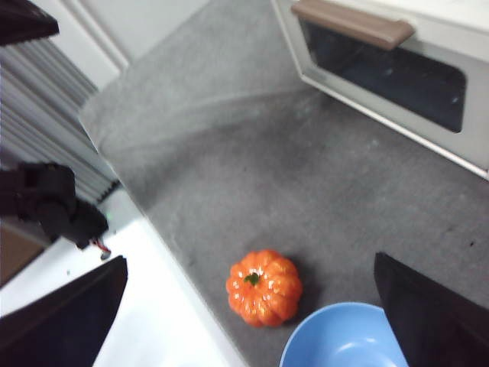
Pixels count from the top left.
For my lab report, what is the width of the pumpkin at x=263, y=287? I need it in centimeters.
About 8.4 cm across.
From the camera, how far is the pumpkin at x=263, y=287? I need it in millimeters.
Maybe 358 mm.
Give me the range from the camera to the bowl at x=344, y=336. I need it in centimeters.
33.8 cm from the camera.
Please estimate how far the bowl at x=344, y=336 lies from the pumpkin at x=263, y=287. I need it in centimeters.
I'd say 9.0 cm.
